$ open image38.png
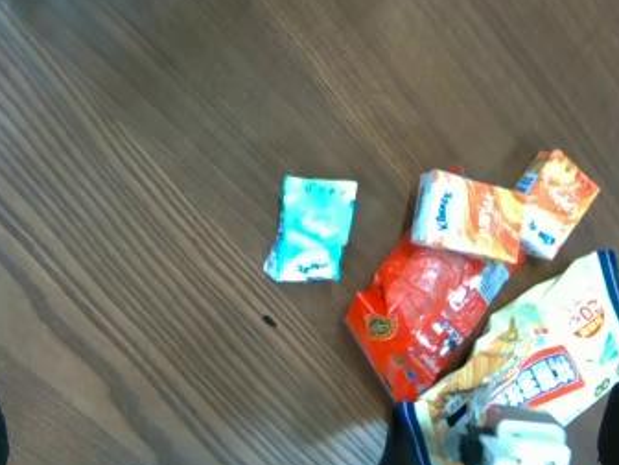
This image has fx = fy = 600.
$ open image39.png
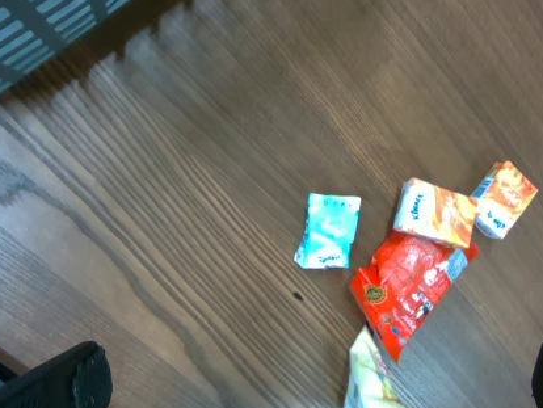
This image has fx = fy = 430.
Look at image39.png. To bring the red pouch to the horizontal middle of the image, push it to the left.
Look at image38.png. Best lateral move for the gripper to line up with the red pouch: right.
